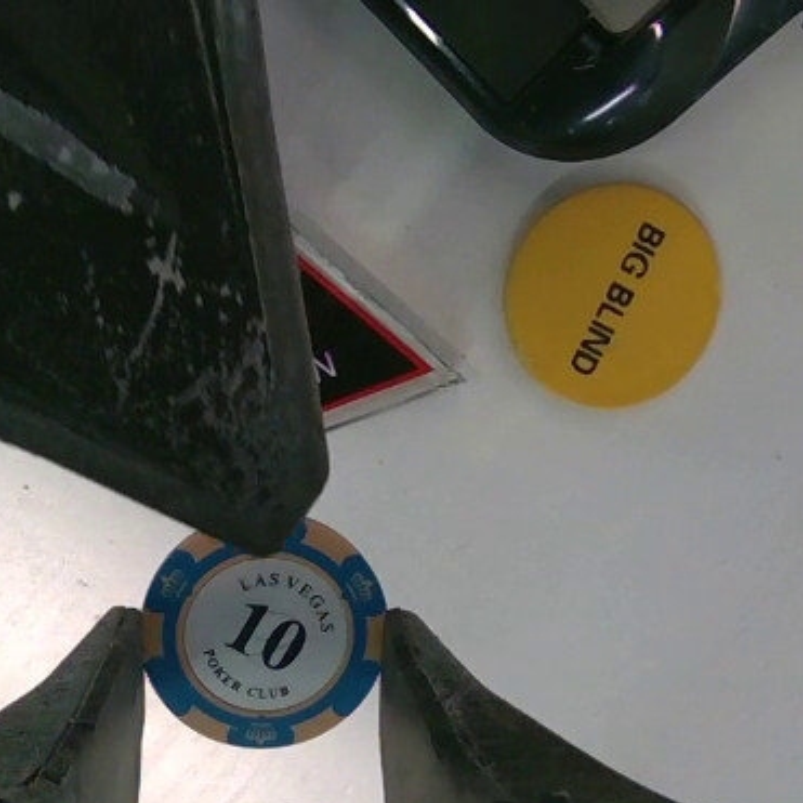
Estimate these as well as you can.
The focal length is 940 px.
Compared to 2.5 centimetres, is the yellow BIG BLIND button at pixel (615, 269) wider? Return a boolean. true
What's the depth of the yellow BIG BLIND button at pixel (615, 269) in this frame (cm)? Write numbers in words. twenty centimetres
